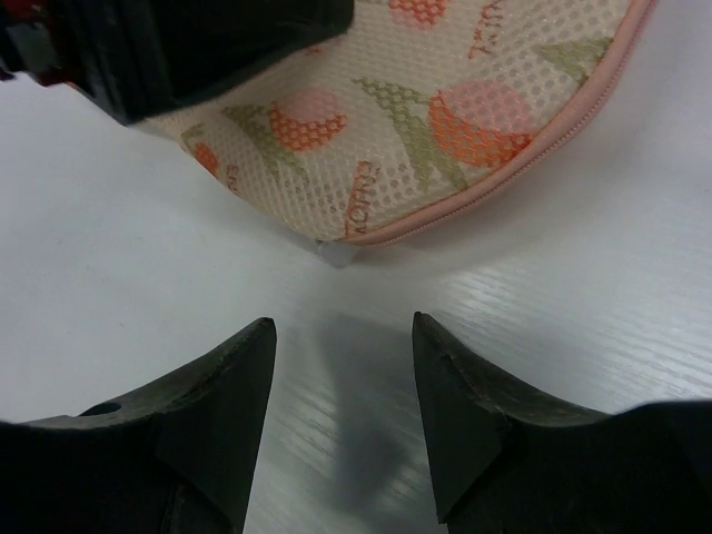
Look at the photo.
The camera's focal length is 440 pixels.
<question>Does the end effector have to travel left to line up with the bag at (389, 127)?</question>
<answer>no</answer>
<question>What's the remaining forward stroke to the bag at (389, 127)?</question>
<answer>Something like 1.2 in.</answer>
